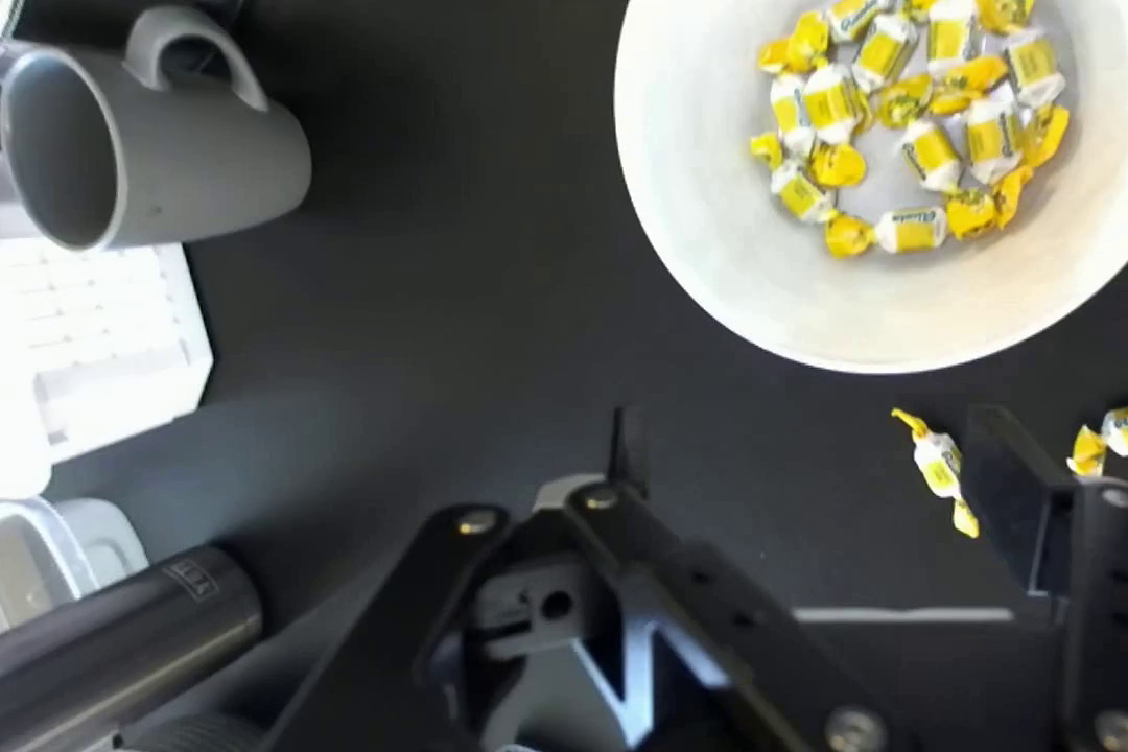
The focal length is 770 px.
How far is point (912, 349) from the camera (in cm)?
23.1
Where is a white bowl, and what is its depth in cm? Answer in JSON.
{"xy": [868, 312], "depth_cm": 26.1}
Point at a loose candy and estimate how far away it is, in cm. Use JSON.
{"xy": [938, 466], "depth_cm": 29.4}
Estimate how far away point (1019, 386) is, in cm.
28.8
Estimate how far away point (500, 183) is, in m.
0.367
